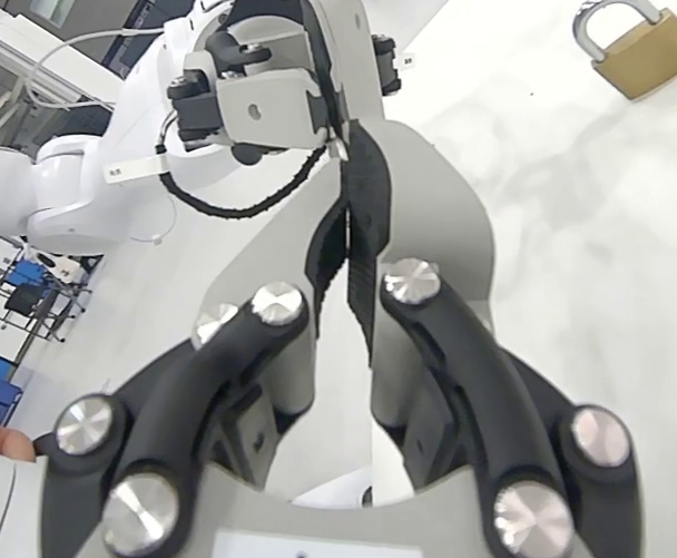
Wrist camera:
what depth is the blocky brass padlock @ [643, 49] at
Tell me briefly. Approximately 0.253 metres.
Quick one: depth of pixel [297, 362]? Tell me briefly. Roughly 0.091 metres from the viewpoint.
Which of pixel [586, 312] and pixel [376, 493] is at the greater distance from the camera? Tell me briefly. Pixel [376, 493], I'd say.
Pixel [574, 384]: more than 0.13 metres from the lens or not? Yes.
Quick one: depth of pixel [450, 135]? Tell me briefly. 0.427 metres, roughly.
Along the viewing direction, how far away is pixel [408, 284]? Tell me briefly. Maybe 0.087 metres.
